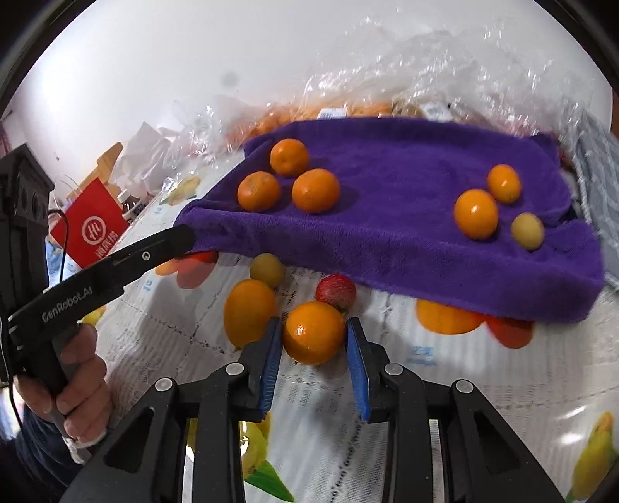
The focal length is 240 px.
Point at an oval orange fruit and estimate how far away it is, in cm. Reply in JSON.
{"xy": [250, 312], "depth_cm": 13.1}
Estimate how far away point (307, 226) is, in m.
0.141
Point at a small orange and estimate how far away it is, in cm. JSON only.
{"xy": [314, 333], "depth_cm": 10.3}
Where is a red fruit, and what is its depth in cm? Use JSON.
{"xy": [336, 290], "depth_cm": 13.0}
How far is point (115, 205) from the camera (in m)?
0.523
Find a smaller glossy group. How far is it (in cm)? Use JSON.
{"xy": [476, 214], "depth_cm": 12.7}
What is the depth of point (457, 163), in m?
0.200
